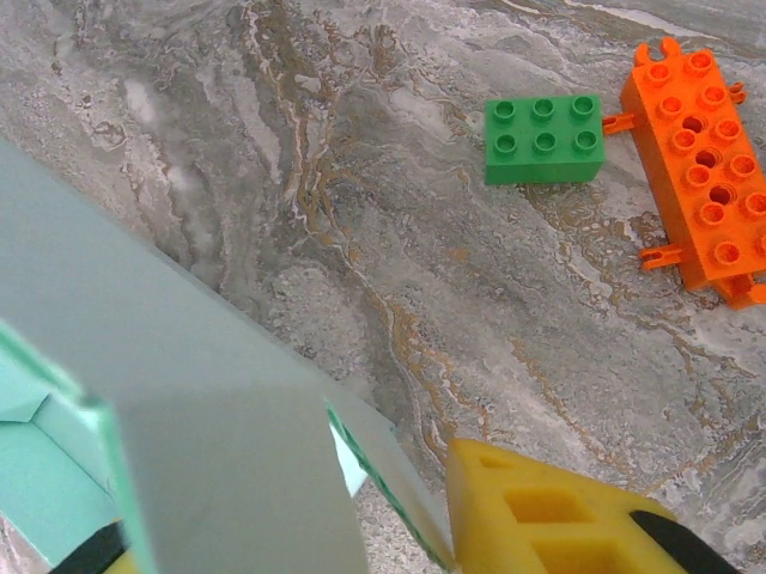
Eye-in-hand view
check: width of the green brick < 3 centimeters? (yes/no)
no
